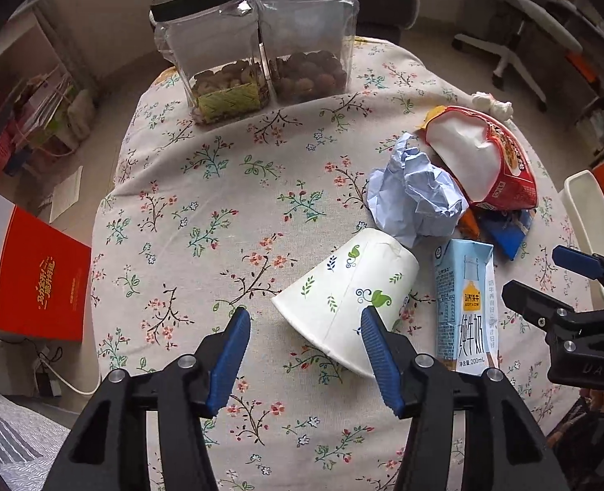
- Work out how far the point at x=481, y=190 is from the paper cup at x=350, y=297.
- About 14.9 cm
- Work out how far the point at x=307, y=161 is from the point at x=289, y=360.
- About 17.6 cm
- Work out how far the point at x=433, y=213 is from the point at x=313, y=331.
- About 9.9 cm
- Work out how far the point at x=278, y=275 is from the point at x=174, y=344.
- About 10.8 cm
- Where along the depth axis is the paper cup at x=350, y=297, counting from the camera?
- About 13.9 cm
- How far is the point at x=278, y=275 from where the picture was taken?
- About 19.7 cm
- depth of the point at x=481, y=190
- About 17.1 cm
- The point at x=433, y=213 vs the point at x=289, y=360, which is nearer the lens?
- The point at x=433, y=213
